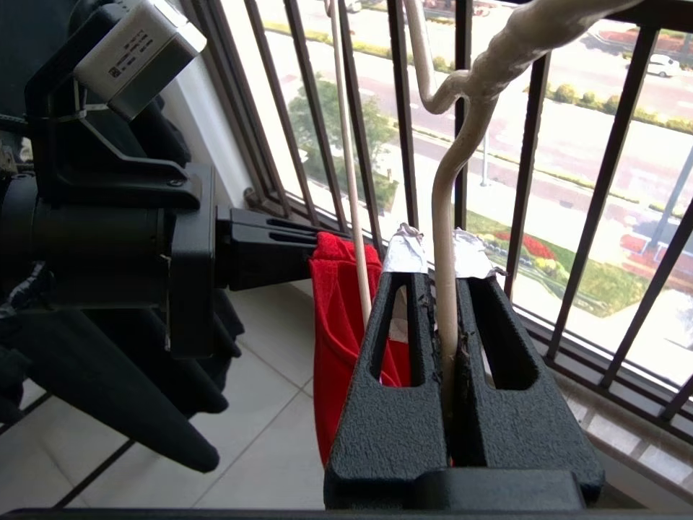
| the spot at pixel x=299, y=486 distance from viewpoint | 1.21 meters |
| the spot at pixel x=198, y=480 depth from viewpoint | 1.27 meters |
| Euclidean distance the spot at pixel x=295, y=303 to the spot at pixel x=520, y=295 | 0.86 meters |
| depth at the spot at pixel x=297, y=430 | 1.30 meters |
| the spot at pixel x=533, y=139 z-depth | 0.74 meters |
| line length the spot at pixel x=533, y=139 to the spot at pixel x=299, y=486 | 1.00 meters |
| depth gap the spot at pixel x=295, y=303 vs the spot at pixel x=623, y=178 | 0.99 meters |
